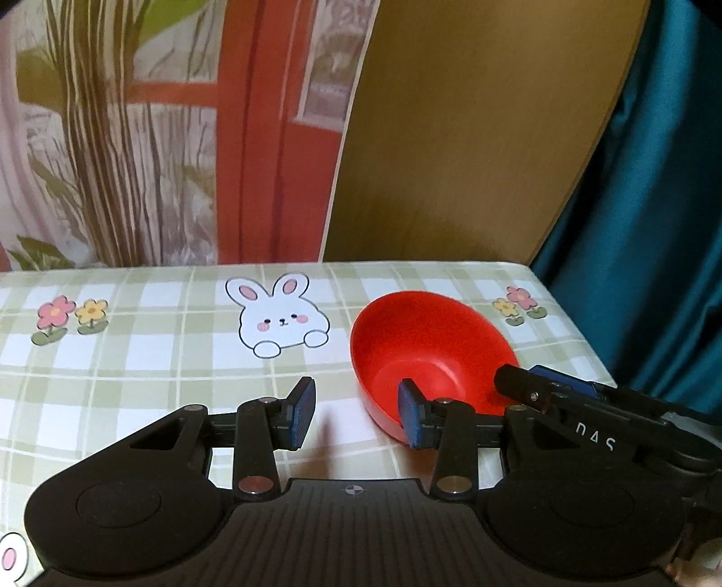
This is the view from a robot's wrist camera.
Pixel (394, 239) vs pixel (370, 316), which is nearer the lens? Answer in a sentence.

In the depth comparison of pixel (394, 239) and pixel (370, 316), the closer one is pixel (370, 316).

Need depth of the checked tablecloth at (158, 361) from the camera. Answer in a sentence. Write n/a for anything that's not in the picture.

The checked tablecloth at (158, 361) appears at a camera distance of 0.189 m.

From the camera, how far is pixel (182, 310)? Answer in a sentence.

Pixel (182, 310) lies at roughly 0.226 m from the camera.

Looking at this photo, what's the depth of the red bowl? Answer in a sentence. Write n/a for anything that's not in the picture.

The scene depth at the red bowl is 0.220 m.

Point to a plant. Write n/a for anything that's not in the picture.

(113, 158)

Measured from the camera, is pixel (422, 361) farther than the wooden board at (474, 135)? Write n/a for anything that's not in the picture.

No.

